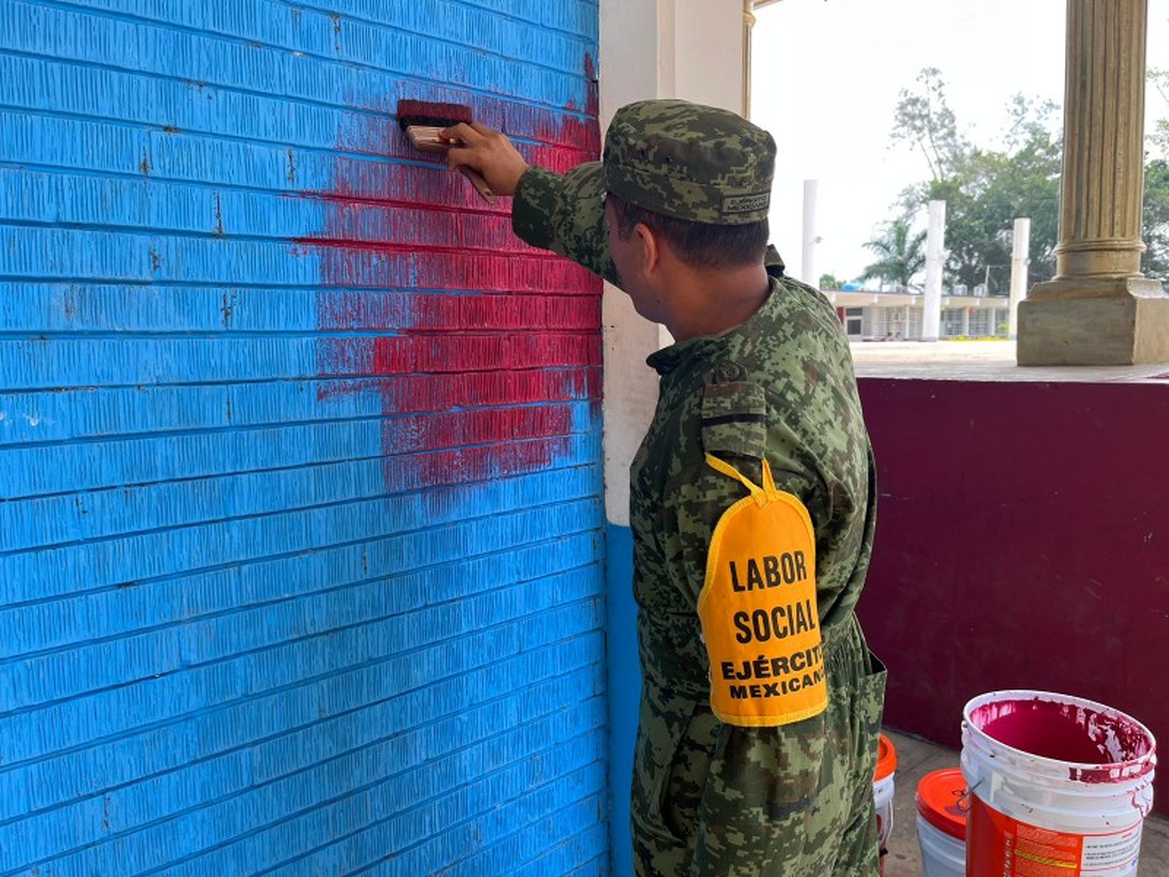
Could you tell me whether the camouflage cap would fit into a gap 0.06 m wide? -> nope
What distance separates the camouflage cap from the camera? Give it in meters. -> 1.61 m
